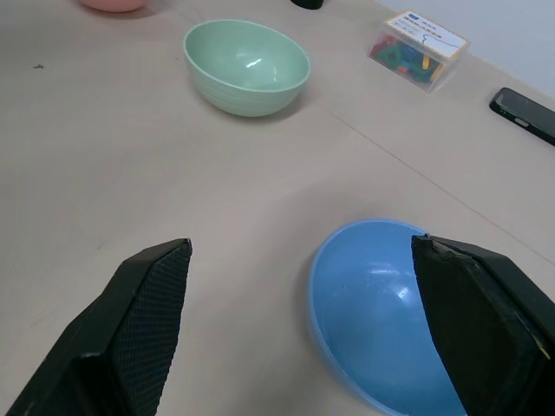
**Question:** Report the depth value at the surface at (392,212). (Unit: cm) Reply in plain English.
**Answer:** About 34.0 cm.

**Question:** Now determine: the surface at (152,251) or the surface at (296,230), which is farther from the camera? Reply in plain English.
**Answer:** The surface at (296,230), by depth.

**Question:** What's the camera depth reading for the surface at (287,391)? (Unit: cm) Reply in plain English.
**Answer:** Around 21.5 cm.

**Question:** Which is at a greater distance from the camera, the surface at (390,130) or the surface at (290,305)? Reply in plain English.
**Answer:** The surface at (390,130) is further.

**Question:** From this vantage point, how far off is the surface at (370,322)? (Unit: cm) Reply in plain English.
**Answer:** Around 24.7 cm.

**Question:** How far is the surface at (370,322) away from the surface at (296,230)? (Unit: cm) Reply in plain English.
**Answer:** It comes to 9.5 cm.

